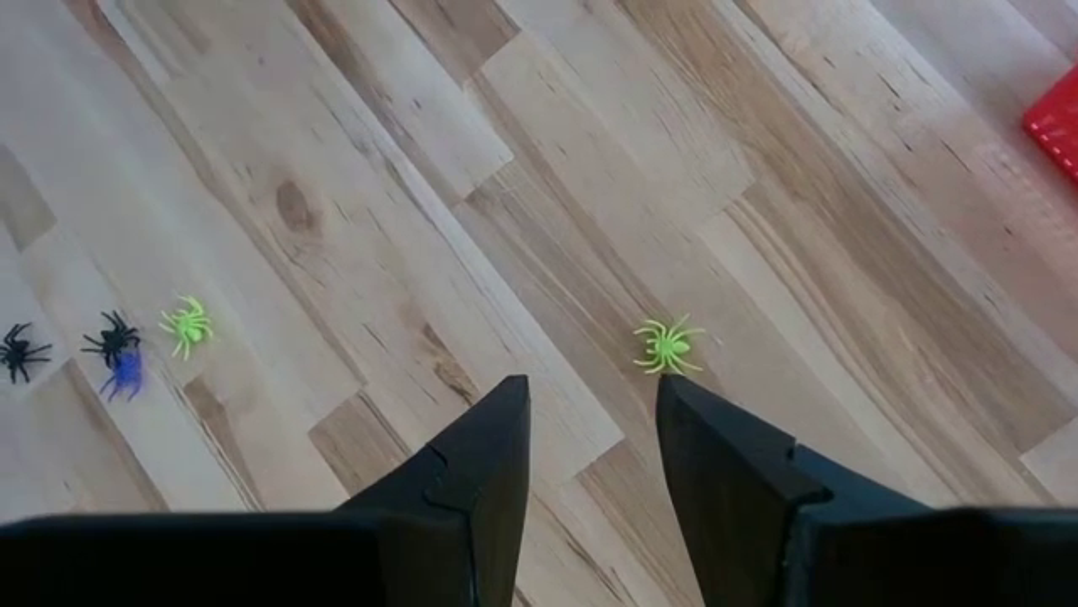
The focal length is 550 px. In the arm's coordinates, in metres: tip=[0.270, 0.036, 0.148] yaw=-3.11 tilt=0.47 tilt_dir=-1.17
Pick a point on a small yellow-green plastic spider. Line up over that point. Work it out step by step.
Small yellow-green plastic spider: at (667, 339)
Going straight down, the gripper lands at: (629, 366)
Error right in the image ≈ 0.019 m
Error up in the image ≈ 0.013 m
Image right, in the arm's axes = (cos(yaw), sin(yaw)) = (cos(-3.11), sin(-3.11)) = (-1.000, -0.032)
Image up, in the arm's axes = (-sin(yaw), cos(yaw)) = (0.032, -1.000)
Move = error right × image right + error up × image up = 0.019 × (-1.000, -0.032) + 0.013 × (0.032, -1.000) = (-0.019, -0.014) m
Goal = tip + move = (0.270, 0.036) + (-0.019, -0.014) = (0.251, 0.022) m
Distance to move = √((-0.019)² + (-0.014)²) = 0.024 m
Lined up before the move (within 0.02 m)? 0.024 ≥ 0.02, so no
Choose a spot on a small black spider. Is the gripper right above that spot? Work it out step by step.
Small black spider: at (17, 354)
Going straight down, the gripper lands at: (629, 366)
Error right in the image ≈ -0.347 m
Error up in the image ≈ 0.004 m
Image right, in the arm's axes = (cos(yaw), sin(yaw)) = (cos(-3.11), sin(-3.11)) = (-1.000, -0.032)
Image up, in the arm's axes = (-sin(yaw), cos(yaw)) = (0.032, -1.000)
Move = error right × image right + error up × image up = -0.347 × (-1.000, -0.032) + 0.004 × (0.032, -1.000) = (0.347, 0.007) m
Goal = tip + move = (0.270, 0.036) + (0.347, 0.007) = (0.617, 0.043) m
Distance to move = √(0.347² + 0.007²) = 0.347 m
Lined up (within 0.02 m)? 0.347 ≥ 0.02, so no
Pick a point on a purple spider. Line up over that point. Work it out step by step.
Purple spider: at (125, 378)
Going straight down, the gripper lands at: (629, 366)
Error right in the image ≈ -0.277 m
Error up in the image ≈ -0.009 m
Image right, in the arm's axes = (cos(yaw), sin(yaw)) = (cos(-3.11), sin(-3.11)) = (-1.000, -0.032)
Image up, in the arm's axes = (-sin(yaw), cos(yaw)) = (0.032, -1.000)
Move = error right × image right + error up × image up = -0.277 × (-1.000, -0.032) + (-0.009) × (0.032, -1.000) = (0.277, 0.018) m
Goal = tip + move = (0.270, 0.036) + (0.277, 0.018) = (0.547, 0.054) m
Distance to move = √(0.277² + 0.018²) = 0.278 m
Lined up before the move (within 0.02 m)? 0.278 ≥ 0.02, so no
